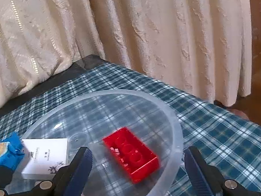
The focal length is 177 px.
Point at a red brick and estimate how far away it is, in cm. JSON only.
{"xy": [131, 157], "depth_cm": 16.8}
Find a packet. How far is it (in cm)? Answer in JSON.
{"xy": [1, 154], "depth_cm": 12.1}
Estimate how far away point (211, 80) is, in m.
0.991
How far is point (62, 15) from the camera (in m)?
0.471
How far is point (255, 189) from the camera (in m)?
0.118
